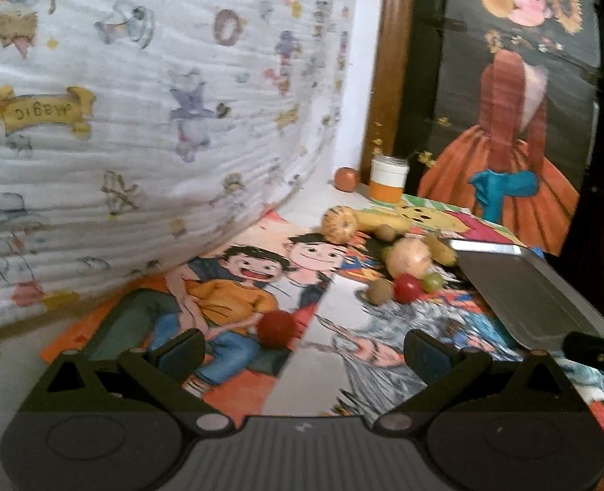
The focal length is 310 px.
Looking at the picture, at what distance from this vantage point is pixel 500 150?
833 millimetres

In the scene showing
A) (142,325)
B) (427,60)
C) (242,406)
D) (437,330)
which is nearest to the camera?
(242,406)

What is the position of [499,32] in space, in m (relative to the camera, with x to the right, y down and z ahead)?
(0.644, -0.709, 0.686)

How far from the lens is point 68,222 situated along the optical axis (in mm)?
150

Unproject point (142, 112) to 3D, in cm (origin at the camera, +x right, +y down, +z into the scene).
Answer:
(-10.8, -9.1, 17.8)

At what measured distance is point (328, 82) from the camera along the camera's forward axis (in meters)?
0.52

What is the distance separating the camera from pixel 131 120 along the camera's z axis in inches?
6.73

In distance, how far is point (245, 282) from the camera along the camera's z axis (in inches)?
11.91

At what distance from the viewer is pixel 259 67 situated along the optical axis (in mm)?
283

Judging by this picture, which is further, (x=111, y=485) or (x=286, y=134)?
(x=286, y=134)

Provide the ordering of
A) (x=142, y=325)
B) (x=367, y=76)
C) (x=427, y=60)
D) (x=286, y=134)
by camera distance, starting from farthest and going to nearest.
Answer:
(x=427, y=60), (x=367, y=76), (x=286, y=134), (x=142, y=325)

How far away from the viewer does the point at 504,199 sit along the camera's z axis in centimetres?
87.9

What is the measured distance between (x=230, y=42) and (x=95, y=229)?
0.19 metres

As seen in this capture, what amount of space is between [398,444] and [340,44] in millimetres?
640

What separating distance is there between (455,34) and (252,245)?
95.8cm

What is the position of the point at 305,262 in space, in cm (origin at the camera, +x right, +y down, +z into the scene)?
(0.4, 2.0, 37.1)

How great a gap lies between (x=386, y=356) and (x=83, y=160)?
0.26 meters

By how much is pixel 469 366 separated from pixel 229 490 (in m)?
0.07

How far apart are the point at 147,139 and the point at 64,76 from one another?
0.08 meters

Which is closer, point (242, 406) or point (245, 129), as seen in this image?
point (242, 406)

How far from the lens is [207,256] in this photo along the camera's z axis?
32.7 centimetres

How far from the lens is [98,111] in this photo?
145 millimetres

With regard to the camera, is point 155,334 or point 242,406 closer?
point 242,406
